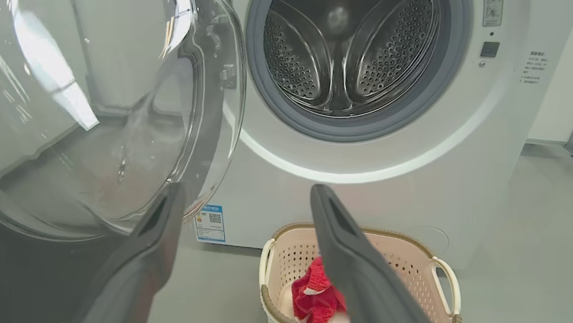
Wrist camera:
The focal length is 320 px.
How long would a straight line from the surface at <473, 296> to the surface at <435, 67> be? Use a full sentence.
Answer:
The estimated distance from the surface at <435, 67> to the surface at <473, 296> is 18.5 inches.
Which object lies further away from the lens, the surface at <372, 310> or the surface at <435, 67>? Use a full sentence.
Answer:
Of the surface at <372, 310> and the surface at <435, 67>, the one farther from the camera is the surface at <435, 67>.
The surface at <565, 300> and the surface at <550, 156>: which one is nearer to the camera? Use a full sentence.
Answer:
In this photo, of the surface at <565, 300> and the surface at <550, 156>, the one closer to the camera is the surface at <565, 300>.
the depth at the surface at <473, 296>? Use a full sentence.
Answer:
The distance between the lens and the surface at <473, 296> is 26.0 inches.
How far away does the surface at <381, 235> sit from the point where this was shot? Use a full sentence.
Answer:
The depth of the surface at <381, 235> is 23.5 inches.
